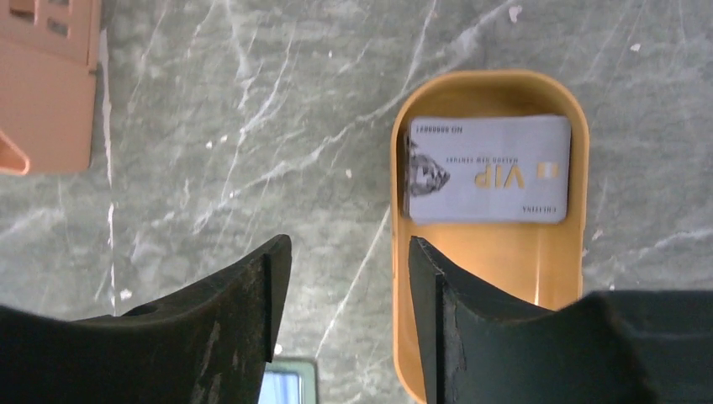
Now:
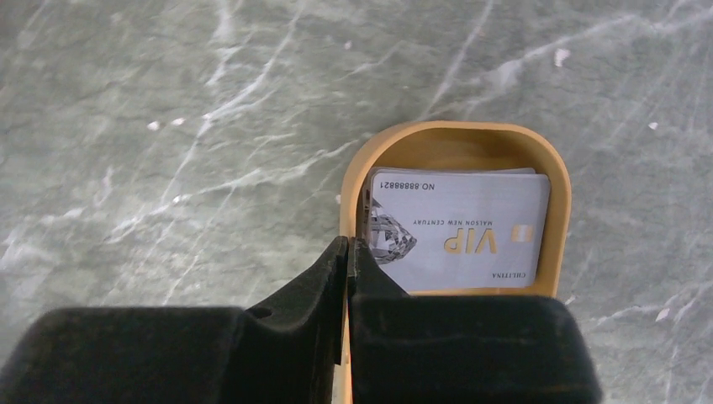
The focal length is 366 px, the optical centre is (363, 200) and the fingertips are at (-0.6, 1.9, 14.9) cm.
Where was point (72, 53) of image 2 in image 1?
[156, 109]
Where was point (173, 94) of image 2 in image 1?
[218, 120]
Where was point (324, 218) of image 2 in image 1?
[339, 191]
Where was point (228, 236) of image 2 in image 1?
[271, 217]
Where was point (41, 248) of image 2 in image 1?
[154, 244]
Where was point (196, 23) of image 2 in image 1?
[224, 68]
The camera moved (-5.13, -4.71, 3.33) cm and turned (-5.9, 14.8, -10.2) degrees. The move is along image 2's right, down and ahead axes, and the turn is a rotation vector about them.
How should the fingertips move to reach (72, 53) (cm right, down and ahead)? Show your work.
Same point in image 1: (156, 109)
Lens distortion: small
Corrected for the turn = (156, 109) rotated by (5.9, -14.8, 10.2) degrees = (24, -12)
Shift in y = -12 − 53 = -65 px
Pixels from centre = -12 − 200 = -212 px
Depth = (focal length × move down − pixels from centre × move ahead) ÷ shift = (366 × (-4.71) − (-212) × 3.33) ÷ (-65) = (-1723.86 − (-705.96)) ÷ (-65) = -1017.9 ÷ (-65) = 15.7 cm
Right of the camera ≈ -12.7 cm
Down from the camera ≈ -6.4 cm
Offset = (right, down, depth) − fingertips = (-12.7, -6.4, 15.7) − (-0.6, 1.9, 14.9) = (-12.1, -8.3, 0.8) cm
Would closing now pinch that exact spot? no
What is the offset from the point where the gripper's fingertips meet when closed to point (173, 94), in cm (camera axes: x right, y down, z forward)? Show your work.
Same point in image 1: (218, 120)
Lens distortion: small
Corrected for the turn = (218, 120) rotated by (5.9, -14.8, 10.2) degrees = (110, 25)
Shift in y = 25 − 94 = -69 px
Pixels from centre = 25 − 200 = -175 px
Depth = (focal length × move down − pixels from centre × move ahead) ÷ shift = (366 × (-4.71) − (-175) × 3.33) ÷ (-69) = (-1723.86 − (-582.75)) ÷ (-69) = -1141.11 ÷ (-69) = 16.5 cm
Right of the camera = (x − centre x) × depth ÷ focal length = (173 − 363) × 16.5 ÷ 366 = -8.6 cm
Down from the camera = (y − centre y) × depth ÷ focal length = (94 − 200) × 16.5 ÷ 366 = -4.8 cm
Offset = (right, down, depth) − fingertips = (-8.6, -4.8, 16.5) − (-0.6, 1.9, 14.9) = (-8.0, -6.7, 1.6) cm
Would closing now pinch that exact spot? no
